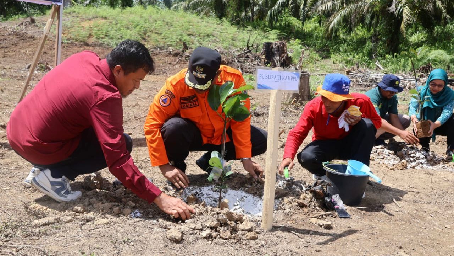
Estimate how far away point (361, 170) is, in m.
3.016
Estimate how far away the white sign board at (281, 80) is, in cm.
227.0
